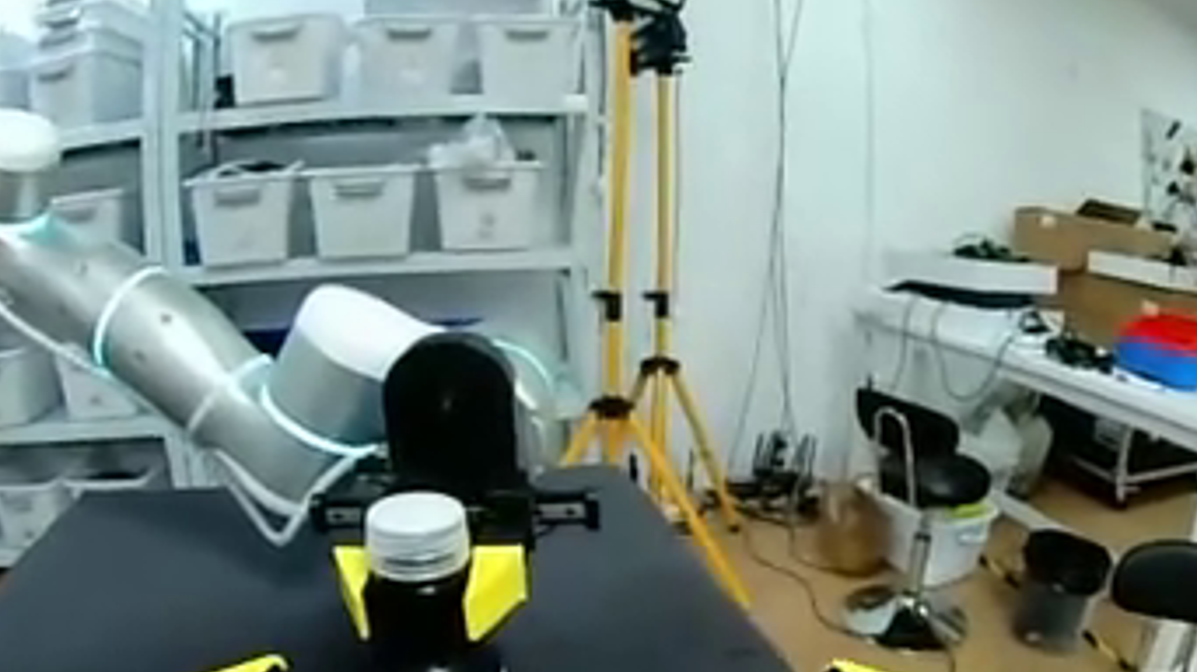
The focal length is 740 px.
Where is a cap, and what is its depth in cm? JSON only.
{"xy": [418, 530], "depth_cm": 26.8}
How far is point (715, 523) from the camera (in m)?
2.59
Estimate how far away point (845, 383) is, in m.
2.73
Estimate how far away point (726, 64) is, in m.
2.31
